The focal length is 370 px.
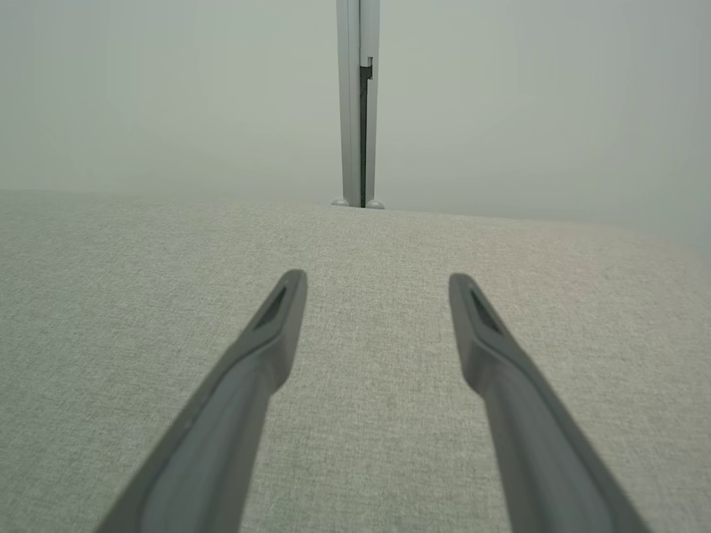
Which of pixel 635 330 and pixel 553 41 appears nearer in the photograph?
pixel 635 330

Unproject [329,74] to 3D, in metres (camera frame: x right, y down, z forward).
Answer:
(-0.044, -0.330, 0.616)

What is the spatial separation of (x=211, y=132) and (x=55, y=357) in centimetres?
57.5

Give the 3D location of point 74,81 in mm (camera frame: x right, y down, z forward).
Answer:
(-536, -354, 699)

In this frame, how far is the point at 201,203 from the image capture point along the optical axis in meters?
0.446

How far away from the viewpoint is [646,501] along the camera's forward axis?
0.158m

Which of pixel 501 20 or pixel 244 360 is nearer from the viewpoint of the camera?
pixel 244 360

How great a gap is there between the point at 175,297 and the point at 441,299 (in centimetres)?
20.1

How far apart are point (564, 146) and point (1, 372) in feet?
2.444

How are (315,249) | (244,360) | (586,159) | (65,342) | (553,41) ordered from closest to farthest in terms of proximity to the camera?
(244,360), (65,342), (315,249), (553,41), (586,159)

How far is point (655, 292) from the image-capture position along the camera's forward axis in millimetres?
286

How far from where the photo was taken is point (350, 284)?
0.290 m

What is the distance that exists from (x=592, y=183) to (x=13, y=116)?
116.5 centimetres

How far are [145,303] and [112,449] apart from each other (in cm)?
11.4

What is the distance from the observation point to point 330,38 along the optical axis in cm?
58.7

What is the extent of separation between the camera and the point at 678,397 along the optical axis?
202 mm

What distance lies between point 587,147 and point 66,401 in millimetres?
739

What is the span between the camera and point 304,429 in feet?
0.634

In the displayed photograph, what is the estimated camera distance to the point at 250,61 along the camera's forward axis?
627mm

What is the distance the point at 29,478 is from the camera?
177 mm

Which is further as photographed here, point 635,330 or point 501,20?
point 501,20

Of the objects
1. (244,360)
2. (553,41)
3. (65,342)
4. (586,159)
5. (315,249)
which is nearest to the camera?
(244,360)

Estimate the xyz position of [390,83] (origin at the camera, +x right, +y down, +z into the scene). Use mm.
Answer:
(60, -315, 609)
